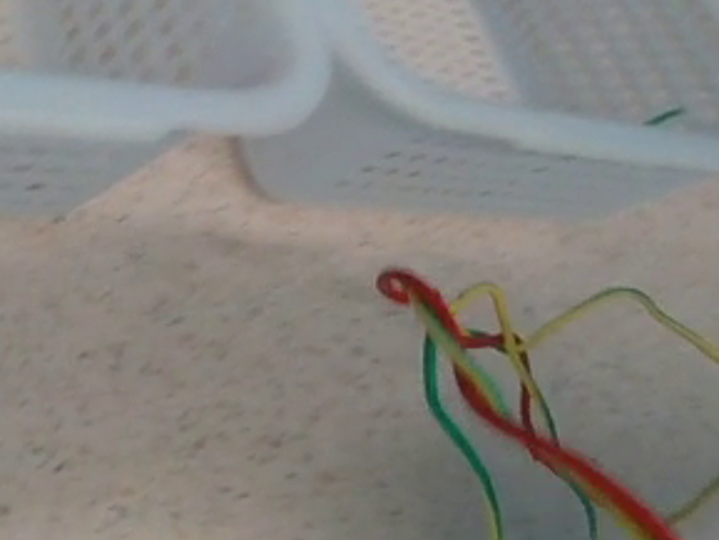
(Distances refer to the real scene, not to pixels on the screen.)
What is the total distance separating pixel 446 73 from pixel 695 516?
23.0cm

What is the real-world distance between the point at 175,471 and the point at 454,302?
157mm

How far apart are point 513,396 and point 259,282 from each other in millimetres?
117

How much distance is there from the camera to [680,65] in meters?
0.47

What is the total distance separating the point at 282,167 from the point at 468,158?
0.217 feet

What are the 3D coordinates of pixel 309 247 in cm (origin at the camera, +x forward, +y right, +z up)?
(38.2, -2.0, 0.9)

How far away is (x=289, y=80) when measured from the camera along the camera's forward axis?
25.6 cm

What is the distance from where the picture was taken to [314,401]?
13.48 inches

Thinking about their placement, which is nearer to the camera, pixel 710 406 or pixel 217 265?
pixel 217 265

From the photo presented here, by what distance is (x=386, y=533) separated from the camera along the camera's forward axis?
33.1cm

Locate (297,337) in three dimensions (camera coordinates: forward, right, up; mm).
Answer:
(353, -23, -24)

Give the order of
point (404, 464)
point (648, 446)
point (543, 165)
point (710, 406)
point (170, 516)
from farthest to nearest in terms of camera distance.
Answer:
point (710, 406), point (648, 446), point (543, 165), point (404, 464), point (170, 516)

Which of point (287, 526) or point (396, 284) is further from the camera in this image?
point (396, 284)

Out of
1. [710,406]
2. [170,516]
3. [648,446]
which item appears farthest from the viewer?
[710,406]

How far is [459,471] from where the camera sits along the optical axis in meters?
0.36

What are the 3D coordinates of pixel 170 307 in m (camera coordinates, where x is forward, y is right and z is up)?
(0.327, -0.065, -0.013)

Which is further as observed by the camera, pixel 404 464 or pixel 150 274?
pixel 404 464

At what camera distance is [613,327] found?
46.9cm

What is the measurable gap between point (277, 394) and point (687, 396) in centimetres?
22.2

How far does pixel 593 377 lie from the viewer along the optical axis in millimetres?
440

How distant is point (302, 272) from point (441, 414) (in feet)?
0.24

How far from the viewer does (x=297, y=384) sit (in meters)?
0.34

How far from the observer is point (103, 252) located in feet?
1.06
